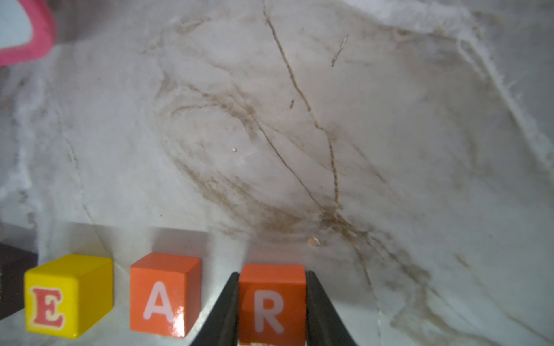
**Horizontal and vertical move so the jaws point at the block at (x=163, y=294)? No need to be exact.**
Translate 52 millimetres left and 1 millimetre down.

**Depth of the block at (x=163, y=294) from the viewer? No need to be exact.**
Its depth is about 92 millimetres.

